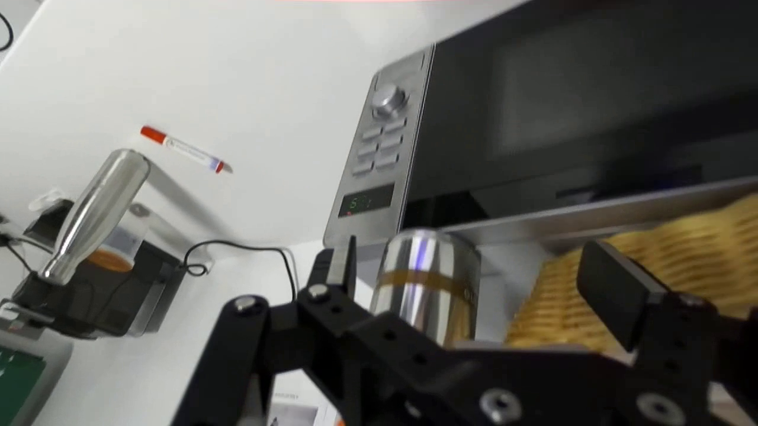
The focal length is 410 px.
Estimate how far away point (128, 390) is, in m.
1.035
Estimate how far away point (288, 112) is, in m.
0.586
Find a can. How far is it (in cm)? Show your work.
Location: (426, 278)
Endpoints: (378, 273), (477, 297)
Apparent span = √((477 − 378)² + (297 − 273)²) = 102 px
Real span ≈ 6.8 cm
Depth = focal length × real span ÷ apparent span = 410 × 6.8 ÷ 102 = 27.3 cm
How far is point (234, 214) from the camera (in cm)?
88.0
